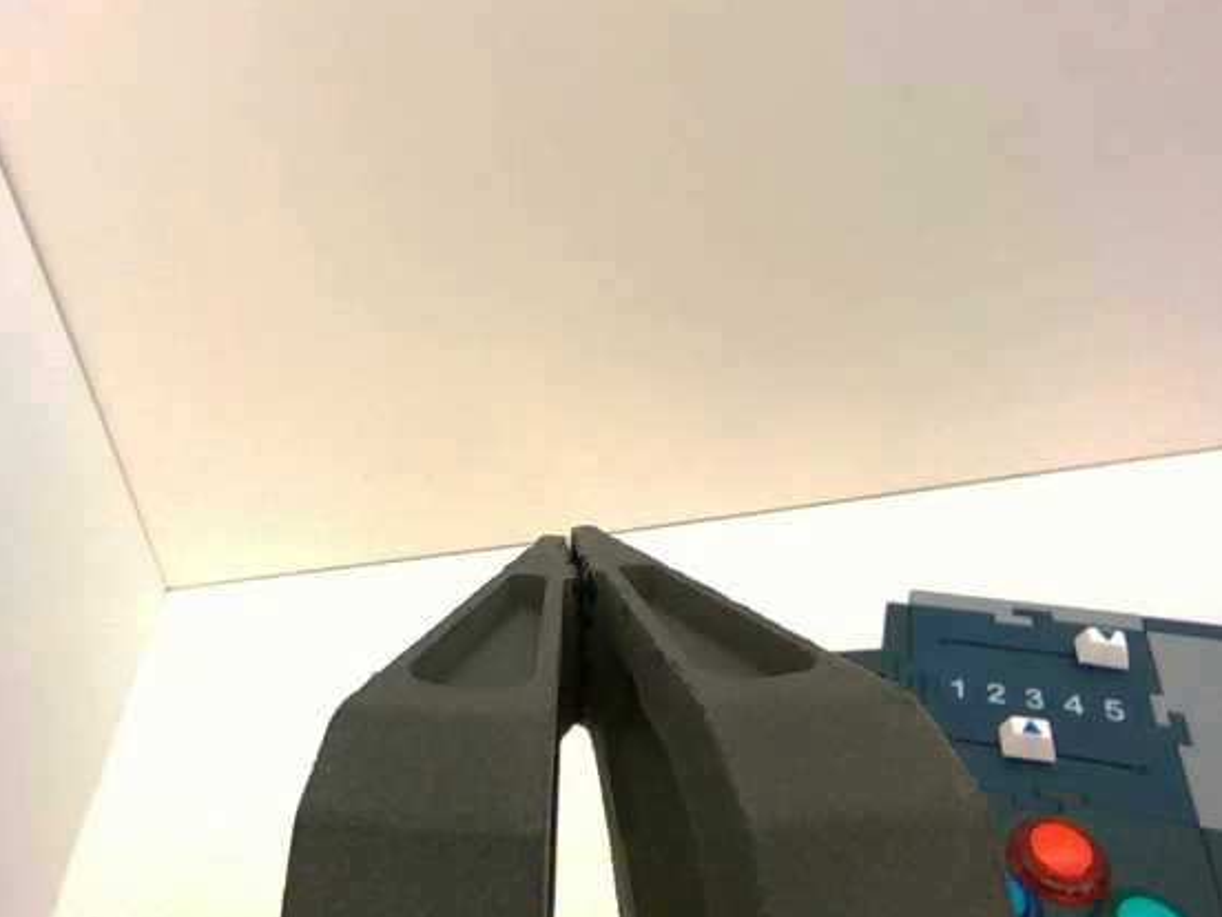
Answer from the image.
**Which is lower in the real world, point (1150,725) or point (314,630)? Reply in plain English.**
Point (314,630) is lower.

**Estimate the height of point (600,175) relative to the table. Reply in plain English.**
Its height is 0.245 metres.

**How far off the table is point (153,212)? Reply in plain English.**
It's 0.261 metres up.

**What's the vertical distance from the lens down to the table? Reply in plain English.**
It's 0.440 metres up.

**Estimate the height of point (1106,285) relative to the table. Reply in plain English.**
Its height is 0.134 metres.

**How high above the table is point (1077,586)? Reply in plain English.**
Its height is 0.000 metres.

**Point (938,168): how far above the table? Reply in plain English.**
It's 0.223 metres up.

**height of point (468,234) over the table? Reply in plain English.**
It's 0.222 metres up.

